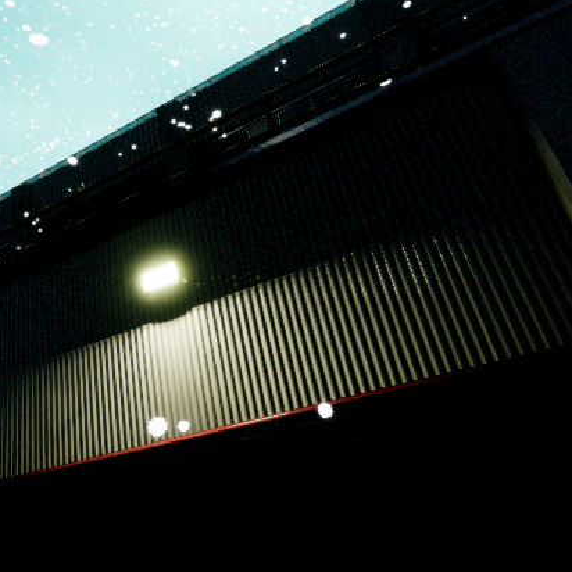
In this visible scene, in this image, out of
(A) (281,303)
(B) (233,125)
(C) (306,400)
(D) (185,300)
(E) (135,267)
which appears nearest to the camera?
(C) (306,400)

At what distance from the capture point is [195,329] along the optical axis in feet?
14.5

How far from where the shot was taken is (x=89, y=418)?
4605mm

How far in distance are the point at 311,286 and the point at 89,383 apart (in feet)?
8.79

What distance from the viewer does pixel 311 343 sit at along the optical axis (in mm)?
3953

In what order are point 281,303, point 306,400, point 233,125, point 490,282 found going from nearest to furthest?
point 490,282
point 306,400
point 281,303
point 233,125

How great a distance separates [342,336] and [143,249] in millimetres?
2472

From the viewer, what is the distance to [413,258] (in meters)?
3.82

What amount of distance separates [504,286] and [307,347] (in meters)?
1.60

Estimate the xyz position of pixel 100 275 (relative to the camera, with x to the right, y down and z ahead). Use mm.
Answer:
(-2188, -122, 5036)

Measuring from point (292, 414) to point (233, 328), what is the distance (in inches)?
37.8

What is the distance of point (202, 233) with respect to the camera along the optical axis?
4.65 metres

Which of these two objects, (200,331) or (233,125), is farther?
(233,125)

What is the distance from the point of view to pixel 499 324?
3491 millimetres

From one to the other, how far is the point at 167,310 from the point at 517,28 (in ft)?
13.1

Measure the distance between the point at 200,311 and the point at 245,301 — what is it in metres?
0.50

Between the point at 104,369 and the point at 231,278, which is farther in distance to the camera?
the point at 104,369

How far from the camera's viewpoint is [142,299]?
4.73m

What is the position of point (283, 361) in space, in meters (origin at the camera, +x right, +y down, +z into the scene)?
(-0.03, 0.67, 4.00)

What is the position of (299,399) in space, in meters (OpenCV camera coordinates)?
(0.10, 0.96, 3.88)

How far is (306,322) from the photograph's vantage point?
13.2 feet

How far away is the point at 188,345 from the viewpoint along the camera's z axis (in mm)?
4390

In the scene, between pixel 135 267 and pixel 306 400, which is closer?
pixel 306 400
